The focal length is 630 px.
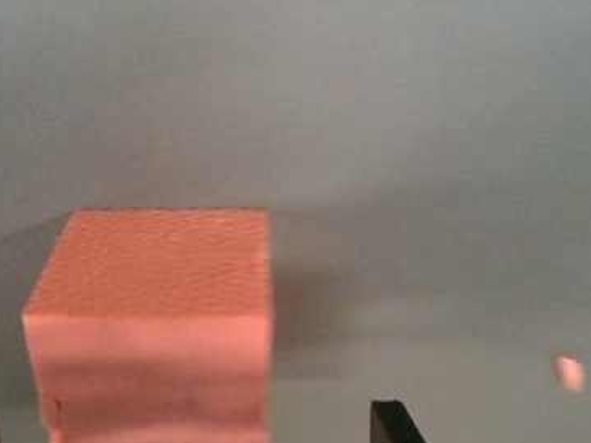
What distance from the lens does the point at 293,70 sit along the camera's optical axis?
17.8 cm

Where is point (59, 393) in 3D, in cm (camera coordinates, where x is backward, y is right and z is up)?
(-14.4, -5.5, -4.0)

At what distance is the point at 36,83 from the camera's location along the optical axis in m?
0.172

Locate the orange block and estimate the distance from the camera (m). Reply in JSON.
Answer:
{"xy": [152, 354], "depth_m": 0.140}

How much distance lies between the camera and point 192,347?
0.140 meters

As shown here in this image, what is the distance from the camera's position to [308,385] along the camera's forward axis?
0.226 meters

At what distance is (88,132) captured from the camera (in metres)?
0.179

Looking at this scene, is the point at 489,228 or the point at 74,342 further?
the point at 489,228

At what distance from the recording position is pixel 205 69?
0.574ft

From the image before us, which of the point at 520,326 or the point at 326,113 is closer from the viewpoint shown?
the point at 326,113

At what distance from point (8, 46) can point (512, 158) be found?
0.492 feet

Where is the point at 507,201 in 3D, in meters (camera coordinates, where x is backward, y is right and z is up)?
(-0.201, 0.064, 0.007)

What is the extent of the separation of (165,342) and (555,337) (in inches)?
5.70

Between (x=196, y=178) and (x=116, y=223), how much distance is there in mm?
28

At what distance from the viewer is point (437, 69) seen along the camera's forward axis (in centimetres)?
18.1

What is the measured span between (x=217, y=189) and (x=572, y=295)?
0.399ft

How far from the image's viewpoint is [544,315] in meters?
0.220
